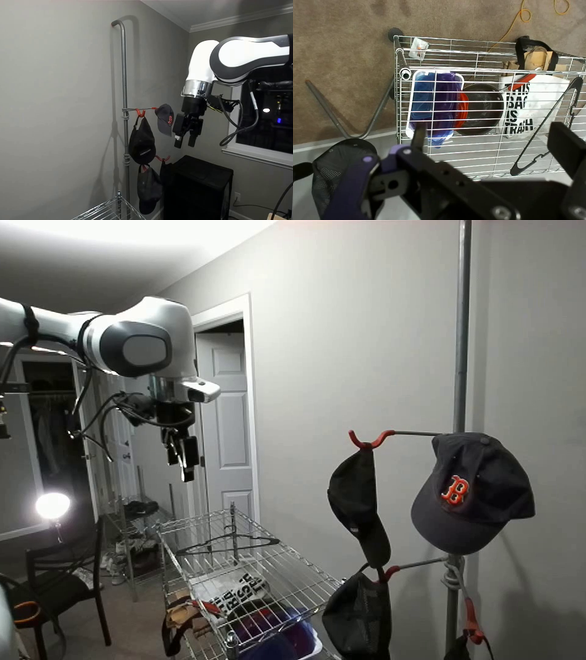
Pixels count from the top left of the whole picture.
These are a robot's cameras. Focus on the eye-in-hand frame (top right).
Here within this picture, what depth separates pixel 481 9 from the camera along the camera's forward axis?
1.513 m

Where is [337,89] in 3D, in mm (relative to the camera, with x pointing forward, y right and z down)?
(1557, -694, -139)

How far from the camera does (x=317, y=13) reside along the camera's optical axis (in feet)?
4.392

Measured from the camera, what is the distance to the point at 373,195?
0.102 metres

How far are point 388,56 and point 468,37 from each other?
0.568m

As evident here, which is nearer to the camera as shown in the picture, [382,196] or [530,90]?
[382,196]

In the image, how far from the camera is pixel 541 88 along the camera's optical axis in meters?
1.001

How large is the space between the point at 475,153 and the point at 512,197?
3.927ft

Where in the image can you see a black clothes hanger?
(516,170)

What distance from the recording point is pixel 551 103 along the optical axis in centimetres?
103.8

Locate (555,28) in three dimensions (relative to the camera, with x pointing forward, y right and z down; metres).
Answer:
(1.676, 0.880, -0.618)

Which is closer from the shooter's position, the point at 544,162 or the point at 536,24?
the point at 544,162

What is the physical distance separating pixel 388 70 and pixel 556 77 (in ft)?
3.488

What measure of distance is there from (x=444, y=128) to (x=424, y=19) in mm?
929

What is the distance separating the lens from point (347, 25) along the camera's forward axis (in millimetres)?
1401

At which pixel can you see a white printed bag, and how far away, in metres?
[543,92], 0.984 metres

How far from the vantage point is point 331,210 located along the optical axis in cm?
8.0

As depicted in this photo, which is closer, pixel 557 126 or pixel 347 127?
pixel 557 126

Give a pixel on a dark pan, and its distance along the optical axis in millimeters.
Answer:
[483,107], 895 millimeters

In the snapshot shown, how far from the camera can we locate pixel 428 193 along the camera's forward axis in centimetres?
9.6

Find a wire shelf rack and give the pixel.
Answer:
[405,73]
